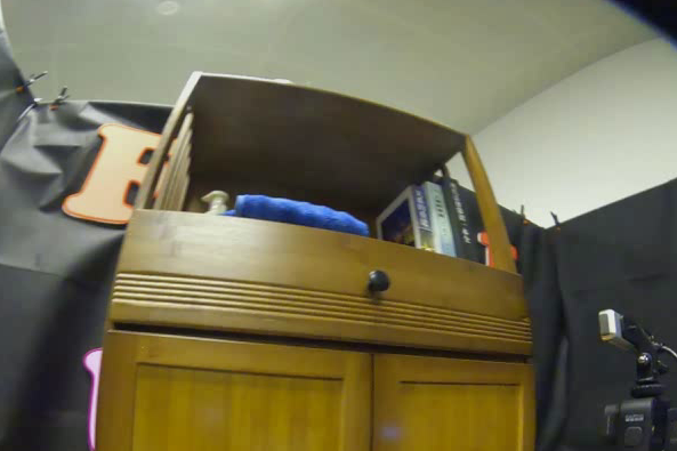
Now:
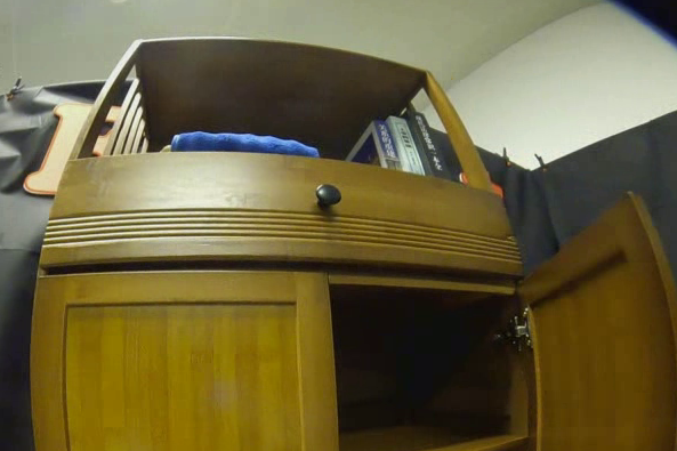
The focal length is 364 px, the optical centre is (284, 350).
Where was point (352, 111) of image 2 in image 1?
[390, 171]
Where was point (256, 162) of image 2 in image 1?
[314, 238]
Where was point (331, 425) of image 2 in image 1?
out of view
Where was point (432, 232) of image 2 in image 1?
[460, 315]
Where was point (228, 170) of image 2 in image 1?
[290, 245]
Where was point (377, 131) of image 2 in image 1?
[413, 197]
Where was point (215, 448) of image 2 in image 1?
out of view
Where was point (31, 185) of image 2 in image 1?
[70, 207]
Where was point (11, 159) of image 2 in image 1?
[53, 176]
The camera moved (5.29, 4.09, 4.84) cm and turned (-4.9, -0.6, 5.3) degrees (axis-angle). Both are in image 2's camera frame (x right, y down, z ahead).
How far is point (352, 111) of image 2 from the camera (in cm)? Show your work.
Same point in image 1: (390, 171)
Lens distortion: too large to triangulate
Depth by eye ≈ 61.2 cm
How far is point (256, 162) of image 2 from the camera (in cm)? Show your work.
Same point in image 1: (314, 238)
Lens distortion: too large to triangulate
Depth by eye ≈ 32.1 cm
